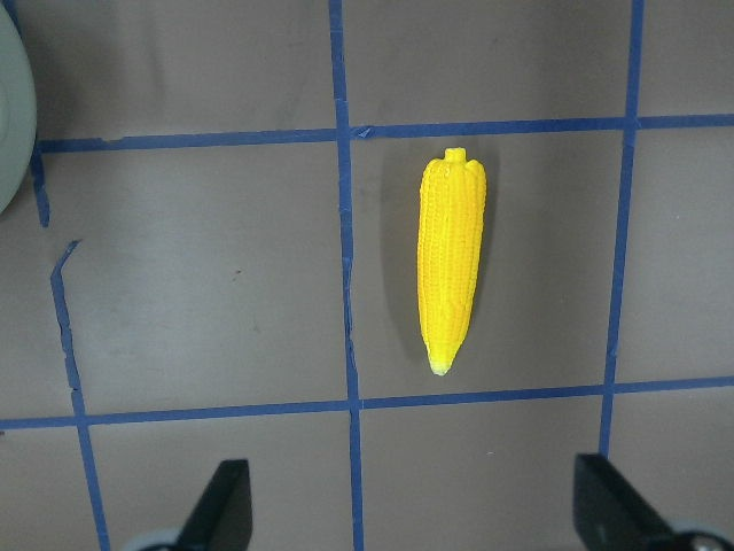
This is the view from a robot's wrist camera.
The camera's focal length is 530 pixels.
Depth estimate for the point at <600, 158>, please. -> 17.4 inches.
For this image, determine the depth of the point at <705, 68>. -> 16.9 inches.
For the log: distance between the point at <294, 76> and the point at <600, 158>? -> 10.2 inches.
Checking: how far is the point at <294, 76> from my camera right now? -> 16.3 inches.
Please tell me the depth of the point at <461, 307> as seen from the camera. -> 16.8 inches.
